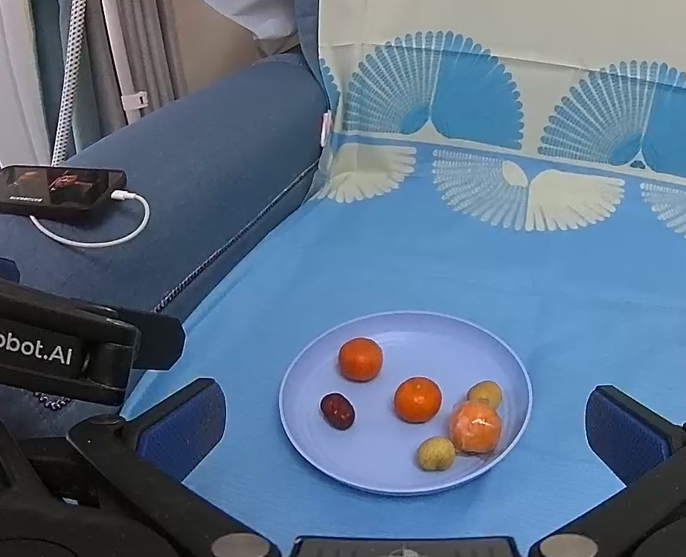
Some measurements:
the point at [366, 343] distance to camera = 47.7 centimetres
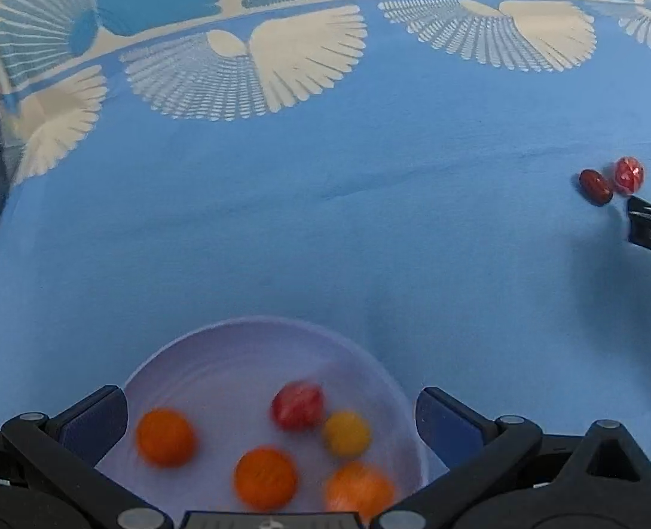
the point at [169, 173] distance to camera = 37.8 centimetres
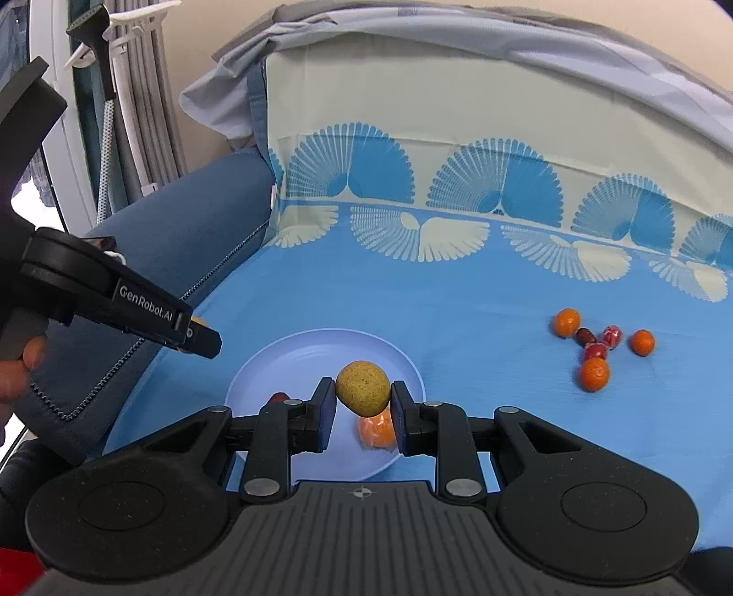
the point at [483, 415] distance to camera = 32.5 centimetres
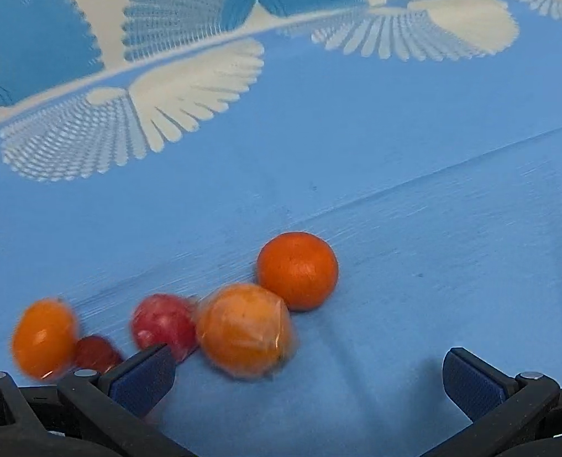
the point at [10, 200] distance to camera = 28.3 centimetres
